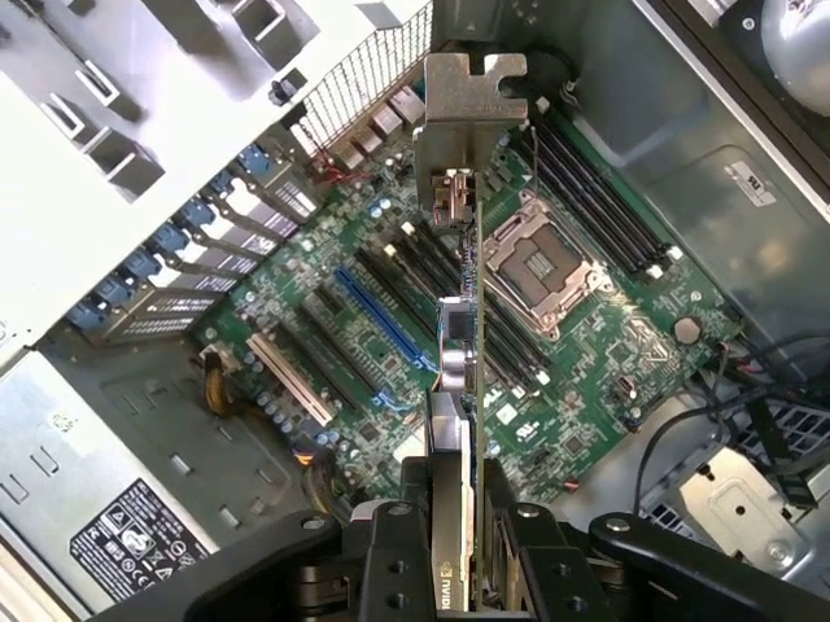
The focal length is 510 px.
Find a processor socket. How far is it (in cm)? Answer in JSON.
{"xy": [542, 272], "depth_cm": 38.8}
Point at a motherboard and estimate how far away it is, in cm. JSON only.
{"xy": [598, 333], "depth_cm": 39.1}
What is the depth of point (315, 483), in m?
0.31
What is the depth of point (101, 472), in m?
0.24
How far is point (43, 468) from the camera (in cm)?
24.5
